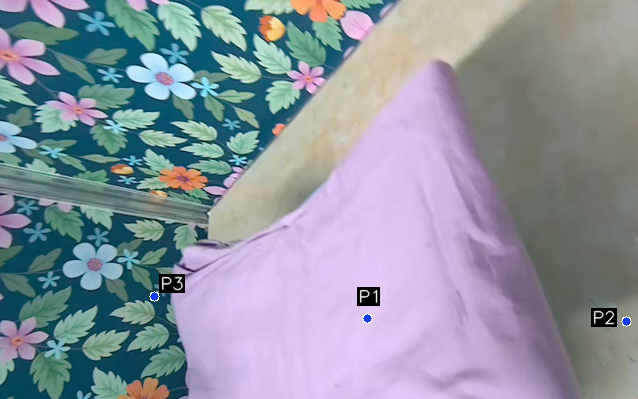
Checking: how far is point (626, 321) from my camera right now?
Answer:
20.4 cm from the camera.
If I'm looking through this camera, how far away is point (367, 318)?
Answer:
I'd estimate 21.6 cm.
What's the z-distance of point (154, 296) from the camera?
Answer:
Close to 84.9 cm.
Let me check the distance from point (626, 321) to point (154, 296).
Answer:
Around 83.4 cm, point to point.
